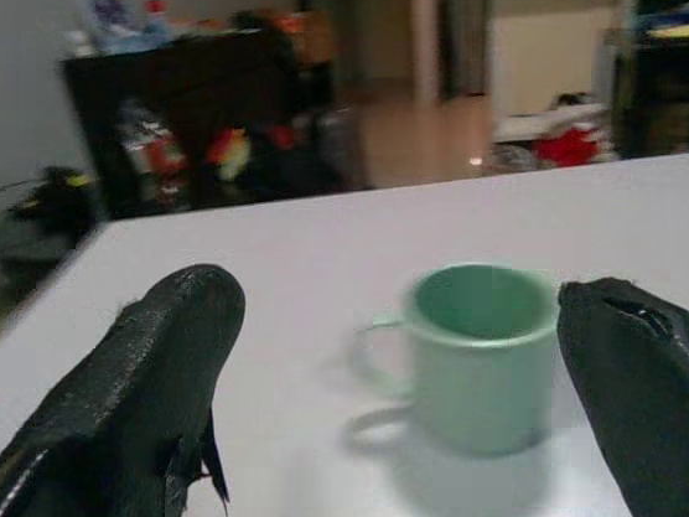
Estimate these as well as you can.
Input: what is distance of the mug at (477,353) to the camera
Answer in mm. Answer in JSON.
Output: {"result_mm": 266}
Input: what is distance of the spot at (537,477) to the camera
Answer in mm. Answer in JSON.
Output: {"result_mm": 254}
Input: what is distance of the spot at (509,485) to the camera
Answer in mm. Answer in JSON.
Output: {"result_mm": 253}
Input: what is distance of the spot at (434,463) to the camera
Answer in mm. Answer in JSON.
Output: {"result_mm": 270}
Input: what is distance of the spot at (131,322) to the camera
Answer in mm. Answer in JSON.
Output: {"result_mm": 72}
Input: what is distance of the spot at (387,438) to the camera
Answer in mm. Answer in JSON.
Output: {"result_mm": 287}
